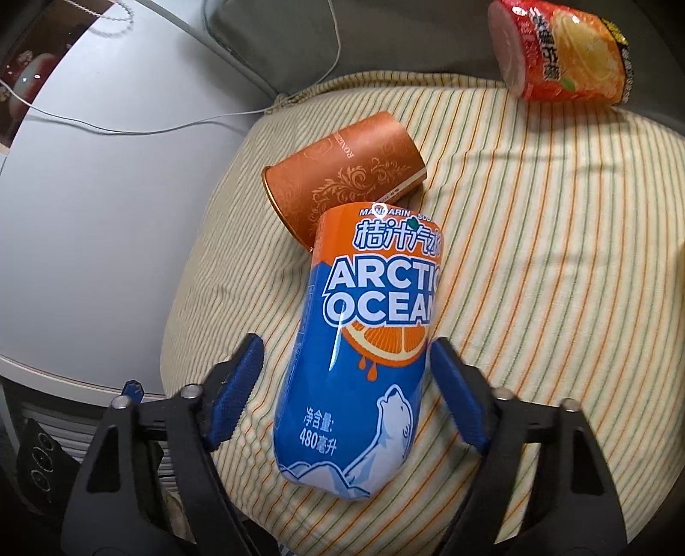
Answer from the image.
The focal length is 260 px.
How far off is point (469,456) from whoever took this picture?

98 mm

Estimate how far point (539,110) lies from point (434,334) in the physical scene.

176 mm

Do you think point (406,148) or point (318,296) is closer to the camera?

point (318,296)

depth from camera for point (434,334)

134 mm

Let me know the depth of point (539,110).

124 mm

I'm trying to tell which is farther from the camera, point (132,277) or point (329,323).

point (132,277)

Estimate, in the real 3D scene, the distance from point (406,148) to point (318,296).

92 mm

